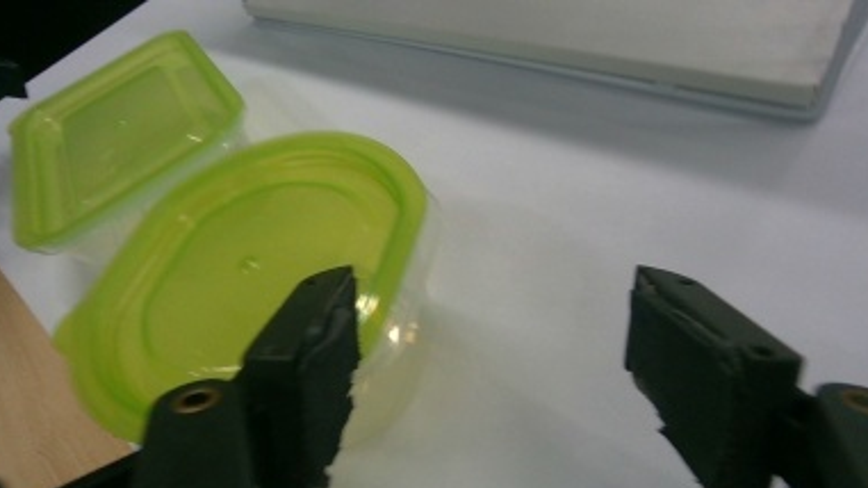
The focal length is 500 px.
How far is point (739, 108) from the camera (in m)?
0.20
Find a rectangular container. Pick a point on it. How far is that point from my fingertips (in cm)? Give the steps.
Where the fingertips would meet: pixel (489, 302), depth ≈ 11.2 cm
Rectangular container: pixel (115, 126), depth ≈ 24.9 cm
Ahead = object depth - fingertip depth = 24.9 - 11.2 = 13.7 cm
Right of the fingertips ≈ -17.8 cm
Down from the fingertips ≈ -8.1 cm
Straight-line distance = √(ahead² + right² + down²) = √(13.7² + (-17.8)² + (-8.1)²) = 23.9 cm
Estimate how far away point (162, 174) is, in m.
0.20
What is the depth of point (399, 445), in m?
0.17
